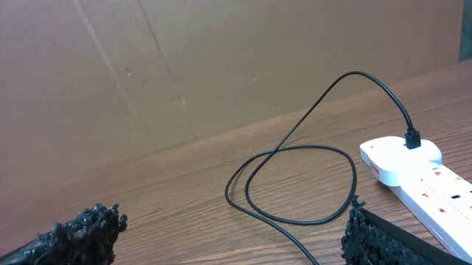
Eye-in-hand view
How far must I translate sideways so my jaws align with the plug at <411, 135> (cm)? A rough figure will do. Format: JSON Use signs: + is right.
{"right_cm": 22}
What is the depth value of the plug at <411, 135> (cm)? A rough figure will do. Format: JSON
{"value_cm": 29}
